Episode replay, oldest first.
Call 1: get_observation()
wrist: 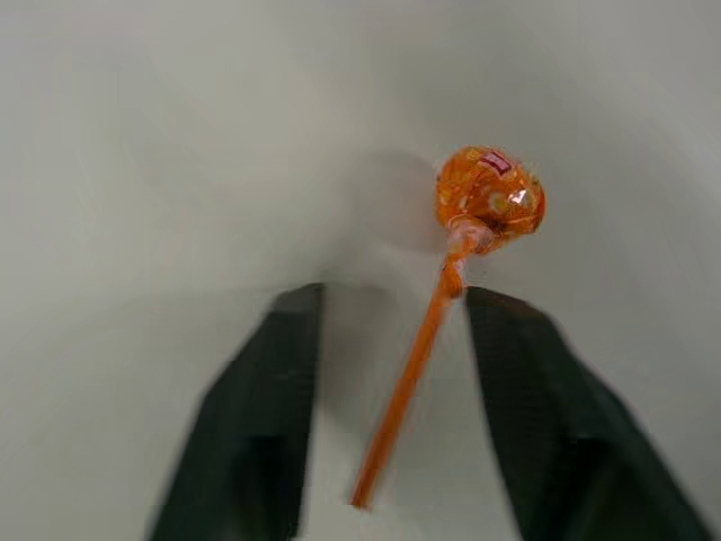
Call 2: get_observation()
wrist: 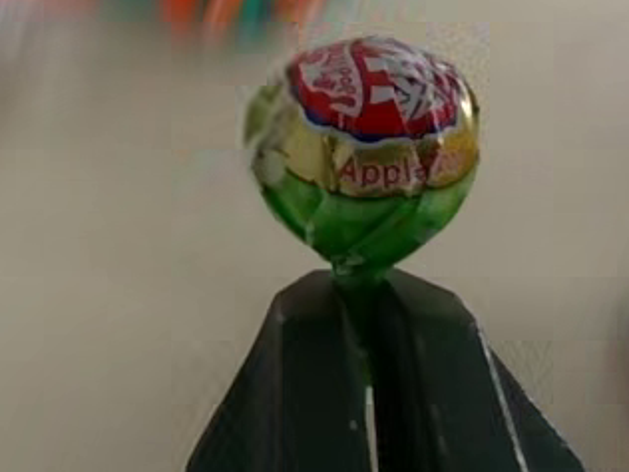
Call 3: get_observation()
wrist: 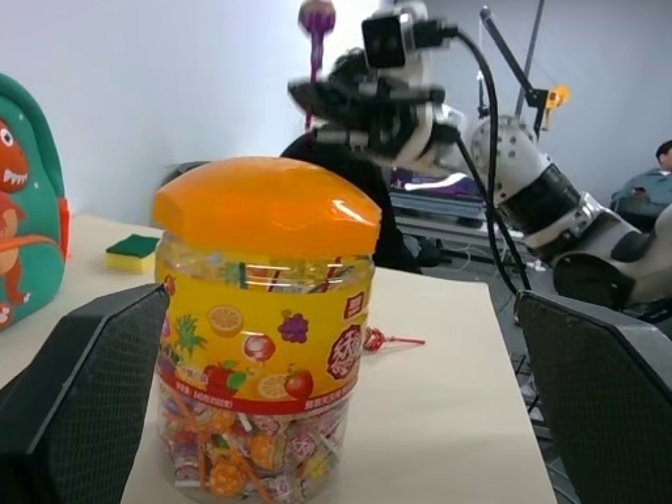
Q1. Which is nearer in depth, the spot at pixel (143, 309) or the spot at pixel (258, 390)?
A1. The spot at pixel (143, 309)

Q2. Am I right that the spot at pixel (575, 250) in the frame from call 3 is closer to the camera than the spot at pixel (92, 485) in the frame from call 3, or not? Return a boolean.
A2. False

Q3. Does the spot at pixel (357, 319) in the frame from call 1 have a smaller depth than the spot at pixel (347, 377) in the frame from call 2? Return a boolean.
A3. False

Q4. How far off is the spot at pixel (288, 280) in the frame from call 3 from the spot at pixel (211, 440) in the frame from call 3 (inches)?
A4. 4.3 inches

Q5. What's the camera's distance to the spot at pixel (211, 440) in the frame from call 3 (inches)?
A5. 11.5 inches

